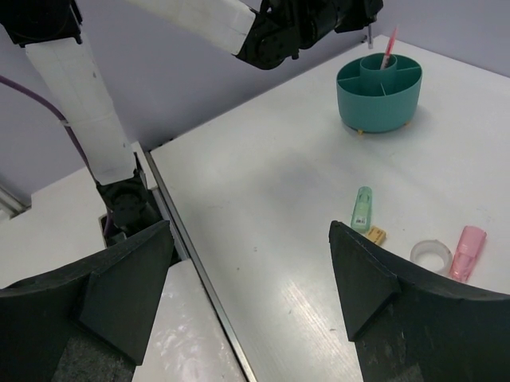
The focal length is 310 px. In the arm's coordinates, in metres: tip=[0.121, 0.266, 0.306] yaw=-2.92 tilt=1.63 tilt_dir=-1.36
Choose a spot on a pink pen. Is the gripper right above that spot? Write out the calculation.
Pink pen: at (473, 236)
Where the gripper would land: (320, 376)
Gap right in the image: about 0.221 m
Gap up in the image: about 0.150 m
Image right, in the arm's axes = (cos(yaw), sin(yaw)) = (cos(-2.92), sin(-2.92)) = (-0.976, -0.220)
Image up, in the arm's axes = (-sin(yaw), cos(yaw)) = (0.220, -0.976)
Move = gap right * image right + gap up * image up = 0.221 * (-0.976, -0.220) + 0.150 * (0.220, -0.976) = (-0.183, -0.195) m
Goal = tip + move = (0.121, 0.266) + (-0.183, -0.195) = (-0.062, 0.071) m
Length of the move = sqrt((-0.183)^2 + (-0.195)^2) = 0.267 m
Lined up (within 0.02 m)? 0.267 >= 0.02, so no
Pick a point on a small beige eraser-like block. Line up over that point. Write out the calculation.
Small beige eraser-like block: at (374, 232)
Where the gripper would land: (320, 376)
Gap right in the image: about 0.099 m
Gap up in the image: about 0.177 m
Image right, in the arm's axes = (cos(yaw), sin(yaw)) = (cos(-2.92), sin(-2.92)) = (-0.976, -0.220)
Image up, in the arm's axes = (-sin(yaw), cos(yaw)) = (0.220, -0.976)
Move = gap right * image right + gap up * image up = 0.099 * (-0.976, -0.220) + 0.177 * (0.220, -0.976) = (-0.058, -0.195) m
Goal = tip + move = (0.121, 0.266) + (-0.058, -0.195) = (0.063, 0.071) m
Length of the move = sqrt((-0.058)^2 + (-0.195)^2) = 0.203 m
Lined up before the move (within 0.02 m)? 0.203 >= 0.02, so no
